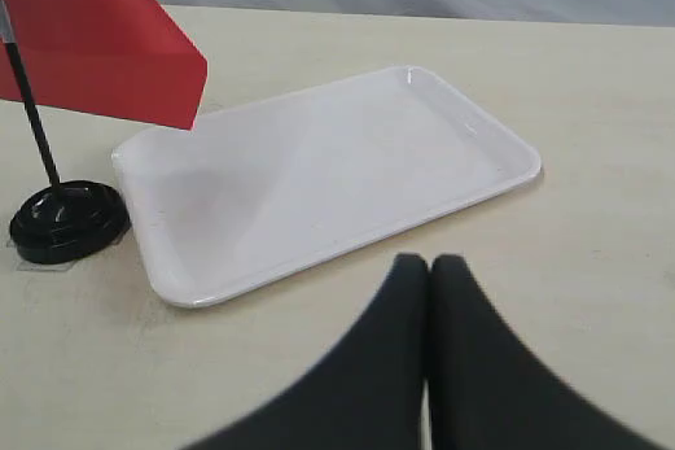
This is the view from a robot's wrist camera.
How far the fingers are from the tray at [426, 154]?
roughly 349 mm
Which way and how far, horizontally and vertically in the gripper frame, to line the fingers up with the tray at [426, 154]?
right by 12 mm, down by 100 mm
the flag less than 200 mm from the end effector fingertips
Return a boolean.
false
